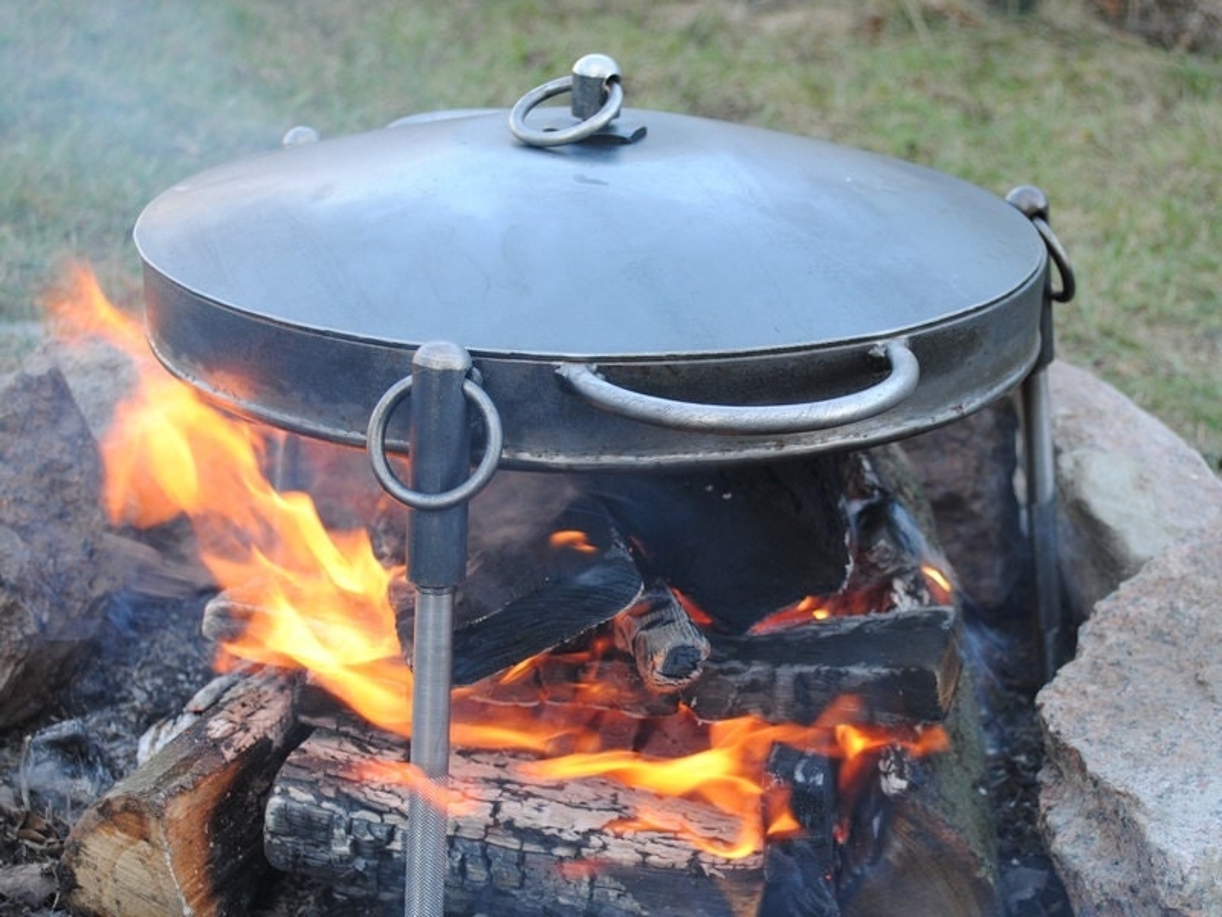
Query: What is the true length of the curved side handle at (755, 414), not its size in pixels, in millimeters? Return JSON.
Result: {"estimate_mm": 150}
Query: Measure the flat metal lid for me, longest side. In millimeters, please. Return JSON.
Result: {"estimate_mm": 464}
Query: Say the depth of the flat metal lid. In millimeters, please. Return JSON.
Result: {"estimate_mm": 1009}
